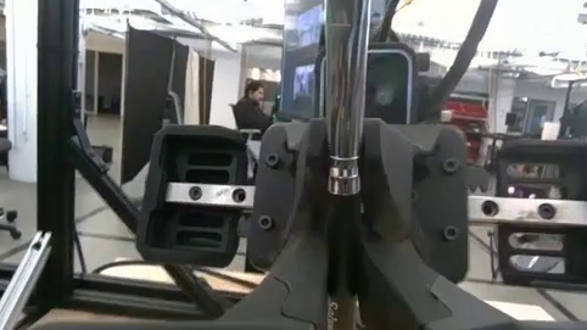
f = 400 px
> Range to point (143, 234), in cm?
17.0 cm
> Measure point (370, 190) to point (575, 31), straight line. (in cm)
533.1 cm
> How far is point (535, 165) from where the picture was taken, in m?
0.151 m
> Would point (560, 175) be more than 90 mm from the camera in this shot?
Yes
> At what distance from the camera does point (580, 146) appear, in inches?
5.8 in
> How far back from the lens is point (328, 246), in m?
0.095 m
